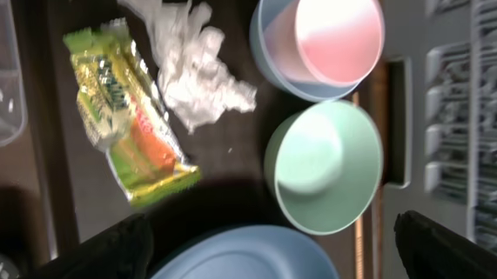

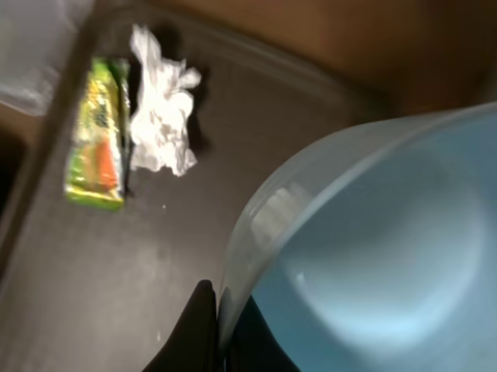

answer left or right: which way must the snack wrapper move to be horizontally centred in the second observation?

right

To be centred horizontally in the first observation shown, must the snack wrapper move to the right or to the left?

right

